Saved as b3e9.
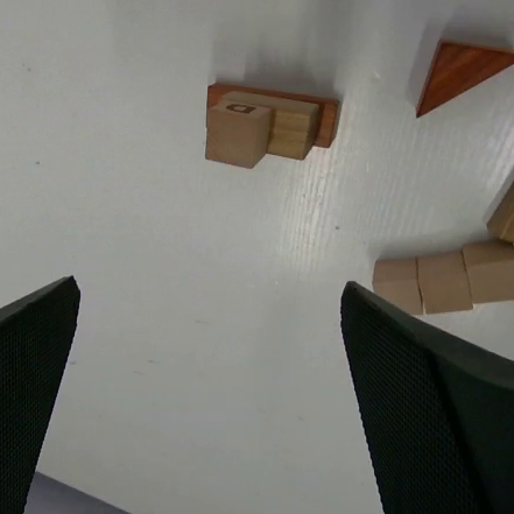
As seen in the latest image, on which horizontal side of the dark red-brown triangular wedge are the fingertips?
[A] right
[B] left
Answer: [B]
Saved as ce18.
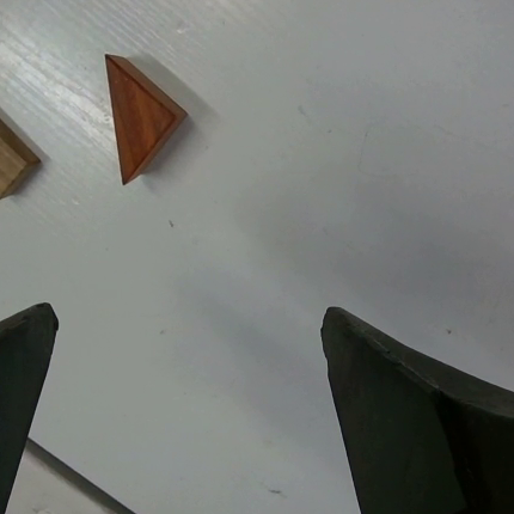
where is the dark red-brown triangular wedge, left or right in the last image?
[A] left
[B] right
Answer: [A]
